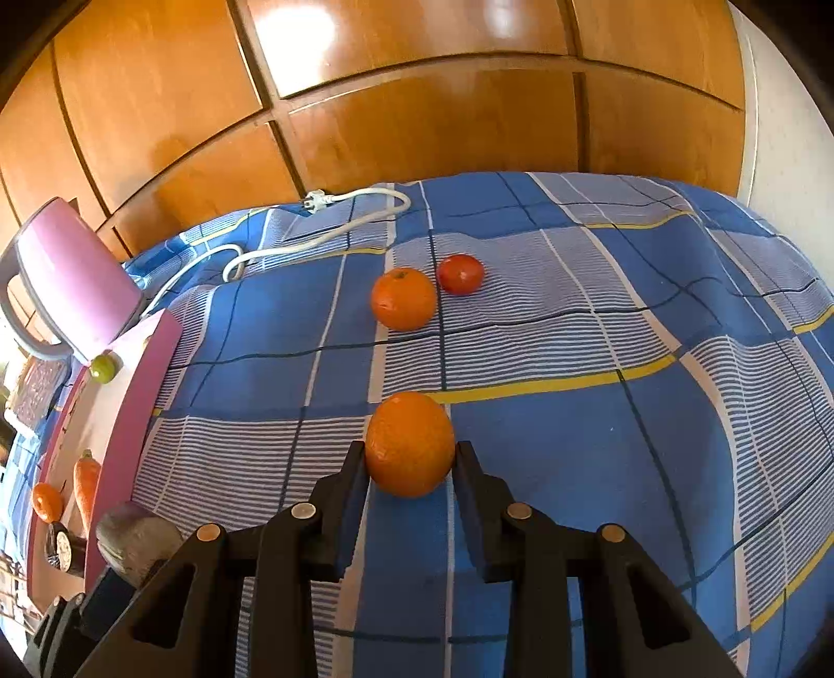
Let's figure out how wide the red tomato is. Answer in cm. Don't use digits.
Three centimetres.
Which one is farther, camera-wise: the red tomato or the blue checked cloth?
The red tomato.
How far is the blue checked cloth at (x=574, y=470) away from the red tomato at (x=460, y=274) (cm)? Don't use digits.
Thirteen centimetres.
